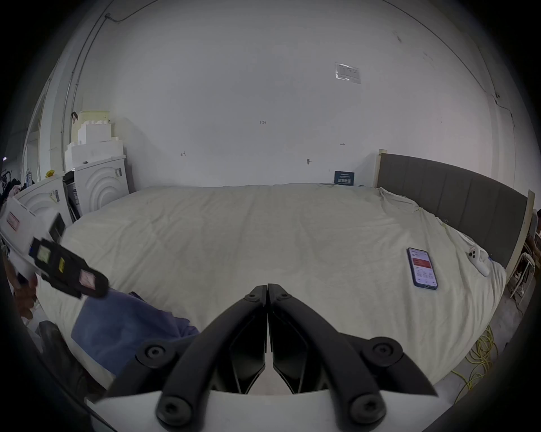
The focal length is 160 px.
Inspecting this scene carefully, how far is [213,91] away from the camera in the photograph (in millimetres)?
911

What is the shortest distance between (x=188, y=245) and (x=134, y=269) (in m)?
0.164

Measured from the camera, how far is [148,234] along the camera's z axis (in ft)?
1.434

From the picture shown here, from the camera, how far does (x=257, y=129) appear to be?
1044 millimetres

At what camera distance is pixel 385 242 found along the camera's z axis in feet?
1.357

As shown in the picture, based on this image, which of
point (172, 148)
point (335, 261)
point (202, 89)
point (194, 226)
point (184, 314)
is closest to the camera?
point (184, 314)

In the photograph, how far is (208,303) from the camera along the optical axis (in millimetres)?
249

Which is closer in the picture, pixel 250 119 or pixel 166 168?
pixel 250 119

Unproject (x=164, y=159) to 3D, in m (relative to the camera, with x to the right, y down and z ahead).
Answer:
(-0.892, -0.480, 1.100)

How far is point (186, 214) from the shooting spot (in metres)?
0.594

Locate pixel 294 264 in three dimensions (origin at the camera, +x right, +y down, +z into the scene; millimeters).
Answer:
(54, 110, 351)

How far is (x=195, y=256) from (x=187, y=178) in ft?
3.370

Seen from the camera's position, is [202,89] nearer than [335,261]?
No

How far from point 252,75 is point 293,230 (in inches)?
45.71

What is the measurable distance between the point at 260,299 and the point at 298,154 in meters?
1.173

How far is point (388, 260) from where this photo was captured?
342mm

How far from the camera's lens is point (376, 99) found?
909 mm

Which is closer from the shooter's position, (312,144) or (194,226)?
(194,226)

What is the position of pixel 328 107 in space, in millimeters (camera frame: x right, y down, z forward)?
(432, -818, 970)

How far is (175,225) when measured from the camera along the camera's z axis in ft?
1.656

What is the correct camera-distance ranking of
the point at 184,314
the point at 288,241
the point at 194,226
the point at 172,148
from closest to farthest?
the point at 184,314 → the point at 288,241 → the point at 194,226 → the point at 172,148

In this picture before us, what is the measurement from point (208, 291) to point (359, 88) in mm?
1568

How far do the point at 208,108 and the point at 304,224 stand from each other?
1.106m
